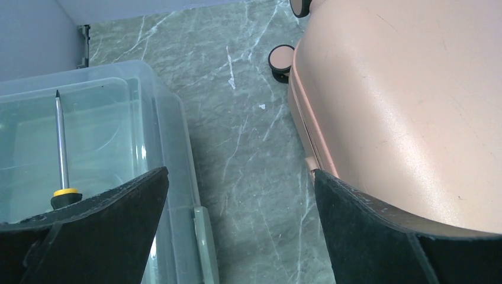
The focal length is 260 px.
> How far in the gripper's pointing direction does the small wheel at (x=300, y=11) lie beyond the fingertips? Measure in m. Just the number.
0.276
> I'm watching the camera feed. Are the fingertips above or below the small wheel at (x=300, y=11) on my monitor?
below
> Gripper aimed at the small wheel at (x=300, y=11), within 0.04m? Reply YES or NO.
NO
